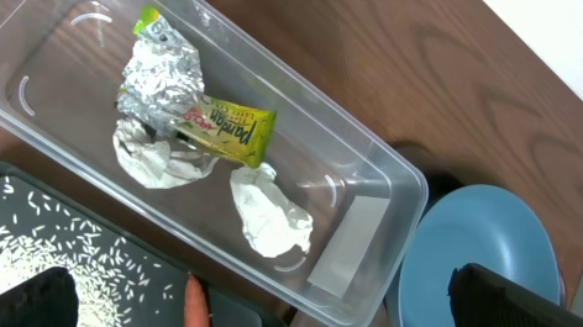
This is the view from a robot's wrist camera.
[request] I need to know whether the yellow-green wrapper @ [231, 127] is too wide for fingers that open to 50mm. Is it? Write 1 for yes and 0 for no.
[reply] 1
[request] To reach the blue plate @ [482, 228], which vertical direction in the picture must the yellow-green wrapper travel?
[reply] Down.
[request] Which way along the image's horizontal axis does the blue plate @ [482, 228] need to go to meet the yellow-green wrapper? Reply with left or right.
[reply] Left.
